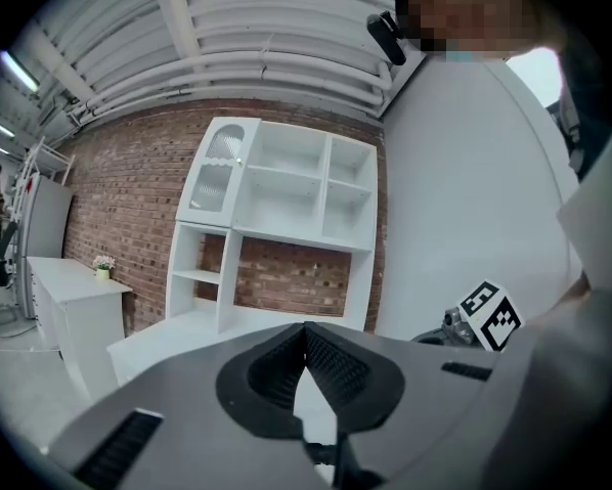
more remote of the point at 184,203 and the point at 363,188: The point at 363,188.
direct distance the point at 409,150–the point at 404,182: 24.7cm.
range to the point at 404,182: 95.8cm.
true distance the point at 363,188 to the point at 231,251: 74.6cm.
